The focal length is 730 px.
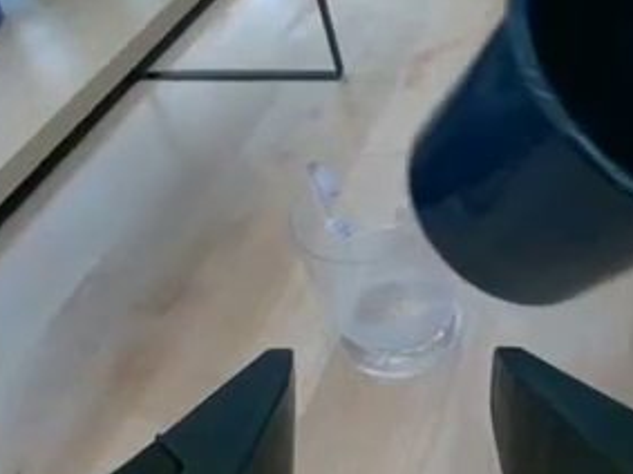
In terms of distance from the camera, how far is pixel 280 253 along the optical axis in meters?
0.443

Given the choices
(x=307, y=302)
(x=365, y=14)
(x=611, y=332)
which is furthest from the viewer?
(x=365, y=14)

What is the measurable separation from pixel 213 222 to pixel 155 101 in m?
0.187

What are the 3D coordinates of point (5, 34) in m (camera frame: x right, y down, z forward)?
(-0.175, -0.114, 0.413)

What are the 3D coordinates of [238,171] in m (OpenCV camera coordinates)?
(-0.055, -0.047, 0.518)

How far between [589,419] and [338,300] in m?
0.313

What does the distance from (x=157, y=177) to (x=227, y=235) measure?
0.328ft

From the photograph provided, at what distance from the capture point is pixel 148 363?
1.318ft

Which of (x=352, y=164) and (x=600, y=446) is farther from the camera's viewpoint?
(x=352, y=164)

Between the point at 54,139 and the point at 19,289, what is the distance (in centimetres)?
18.7

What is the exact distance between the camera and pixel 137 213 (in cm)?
50.8

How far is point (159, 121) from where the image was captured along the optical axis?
1.955 feet

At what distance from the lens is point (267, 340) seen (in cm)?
39.2

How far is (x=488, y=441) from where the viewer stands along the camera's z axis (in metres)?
0.316

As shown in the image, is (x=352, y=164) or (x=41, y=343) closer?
(x=41, y=343)

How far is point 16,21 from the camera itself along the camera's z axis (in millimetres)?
423

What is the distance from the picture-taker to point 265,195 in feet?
1.602

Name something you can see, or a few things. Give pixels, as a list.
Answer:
- mug [618, 115]
- glass [376, 287]
